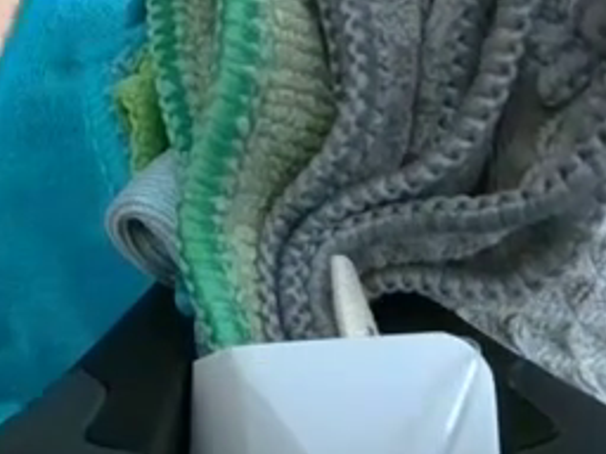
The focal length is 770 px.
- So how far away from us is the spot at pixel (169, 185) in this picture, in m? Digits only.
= 0.089
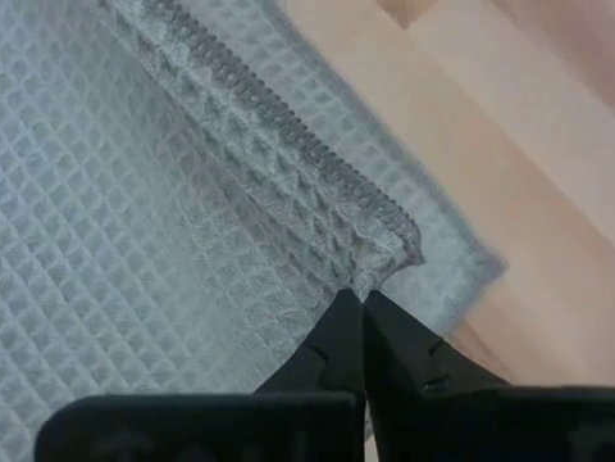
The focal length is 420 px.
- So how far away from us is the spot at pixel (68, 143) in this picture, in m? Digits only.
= 0.145
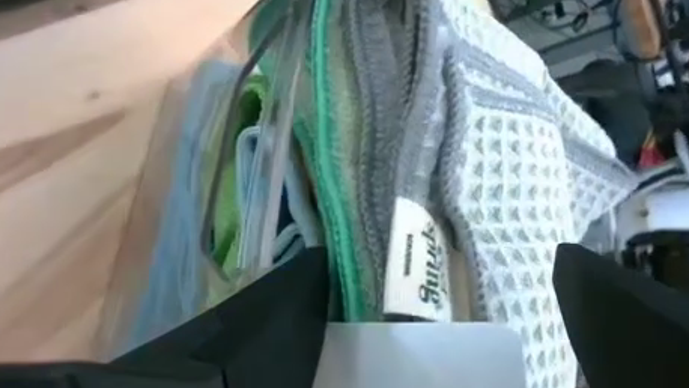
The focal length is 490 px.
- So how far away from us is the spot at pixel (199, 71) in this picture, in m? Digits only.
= 0.195
